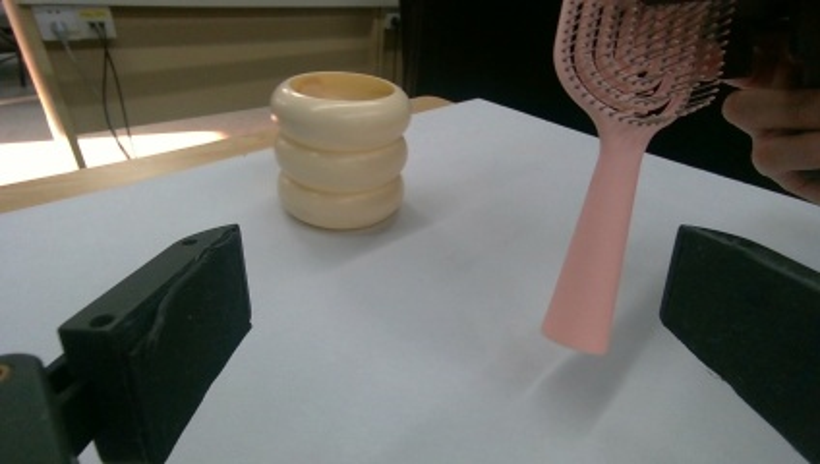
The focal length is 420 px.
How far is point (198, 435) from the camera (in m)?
0.19
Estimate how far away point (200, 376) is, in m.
0.07
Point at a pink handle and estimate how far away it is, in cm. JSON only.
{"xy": [579, 314], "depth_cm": 19.7}
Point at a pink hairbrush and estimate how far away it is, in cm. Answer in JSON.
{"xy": [639, 47], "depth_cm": 18.9}
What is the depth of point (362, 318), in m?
0.26
